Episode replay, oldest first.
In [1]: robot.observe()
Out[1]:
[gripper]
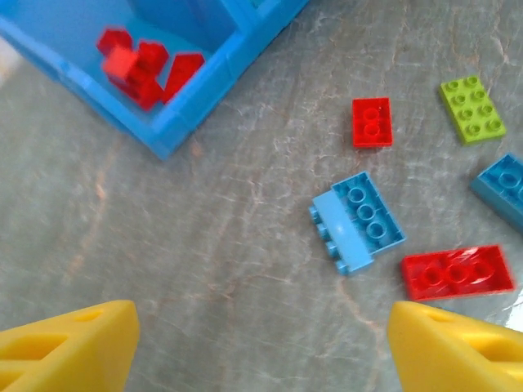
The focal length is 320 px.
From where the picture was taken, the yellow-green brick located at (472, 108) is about eleven inches away.
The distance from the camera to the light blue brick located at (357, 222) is ten inches.
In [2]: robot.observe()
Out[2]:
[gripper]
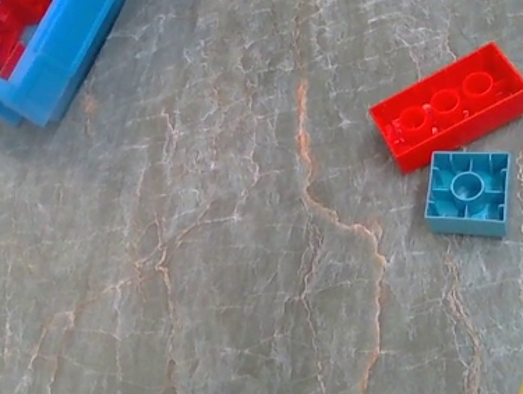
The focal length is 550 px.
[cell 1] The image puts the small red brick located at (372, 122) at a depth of eleven inches.
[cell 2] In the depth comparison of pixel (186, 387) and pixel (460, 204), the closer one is pixel (460, 204).
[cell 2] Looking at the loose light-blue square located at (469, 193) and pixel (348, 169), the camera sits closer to the loose light-blue square located at (469, 193).
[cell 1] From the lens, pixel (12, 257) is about thirteen inches away.
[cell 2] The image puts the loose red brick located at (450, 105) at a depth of ten inches.
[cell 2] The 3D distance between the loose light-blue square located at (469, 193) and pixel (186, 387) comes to seven inches.
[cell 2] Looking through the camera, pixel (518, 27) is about eleven inches away.
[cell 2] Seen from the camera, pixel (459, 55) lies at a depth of eleven inches.
